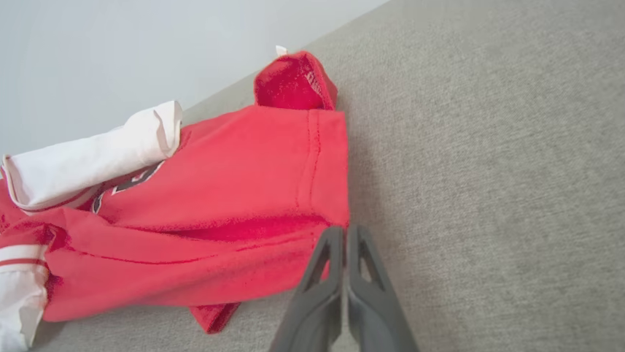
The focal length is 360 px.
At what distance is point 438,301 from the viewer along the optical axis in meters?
0.11

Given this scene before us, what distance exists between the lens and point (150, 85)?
689mm

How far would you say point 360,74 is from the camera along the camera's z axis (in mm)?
233

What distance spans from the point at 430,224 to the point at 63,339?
0.24 meters

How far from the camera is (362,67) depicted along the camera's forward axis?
9.43 inches

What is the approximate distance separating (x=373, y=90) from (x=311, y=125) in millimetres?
58

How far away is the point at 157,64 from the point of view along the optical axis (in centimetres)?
65.6

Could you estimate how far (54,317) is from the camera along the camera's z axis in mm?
226

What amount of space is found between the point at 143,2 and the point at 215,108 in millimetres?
342

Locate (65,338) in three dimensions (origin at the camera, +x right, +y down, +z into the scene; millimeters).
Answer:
(-156, 103, 227)

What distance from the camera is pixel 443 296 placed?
0.11m

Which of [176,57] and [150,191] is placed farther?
[176,57]

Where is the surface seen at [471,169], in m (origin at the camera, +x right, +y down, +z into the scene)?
(0.064, -0.003, 0.137)

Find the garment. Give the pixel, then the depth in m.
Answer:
(213, 221), 0.168 m

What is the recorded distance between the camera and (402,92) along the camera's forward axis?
0.20 metres

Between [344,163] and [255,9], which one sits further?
[255,9]

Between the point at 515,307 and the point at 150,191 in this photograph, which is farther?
the point at 150,191

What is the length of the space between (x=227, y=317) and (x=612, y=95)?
183 mm
